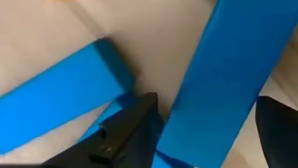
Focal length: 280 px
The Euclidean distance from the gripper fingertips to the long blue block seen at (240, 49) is three centimetres.
